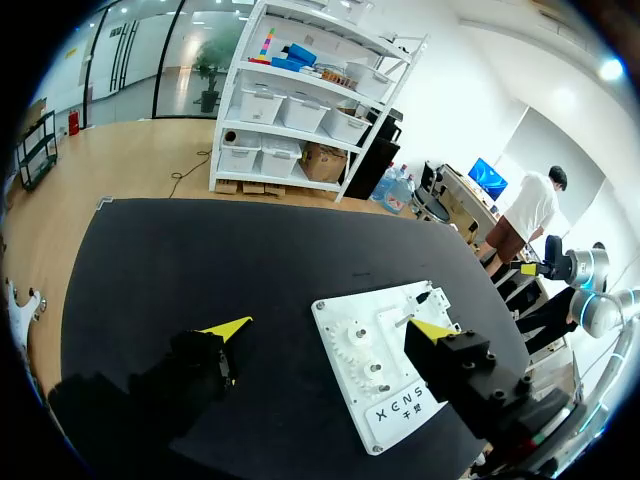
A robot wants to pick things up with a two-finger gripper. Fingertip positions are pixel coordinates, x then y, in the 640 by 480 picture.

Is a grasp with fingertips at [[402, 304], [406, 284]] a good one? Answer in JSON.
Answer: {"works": false, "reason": "misses"}

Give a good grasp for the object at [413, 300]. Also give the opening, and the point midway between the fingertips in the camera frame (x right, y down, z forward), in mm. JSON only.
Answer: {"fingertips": [[413, 292], [419, 312]], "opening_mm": 46, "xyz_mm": [168, 112, 375]}

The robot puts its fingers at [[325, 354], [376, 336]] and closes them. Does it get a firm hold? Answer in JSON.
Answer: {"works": true}

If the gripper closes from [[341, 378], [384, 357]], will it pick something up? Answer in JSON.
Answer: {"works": true}

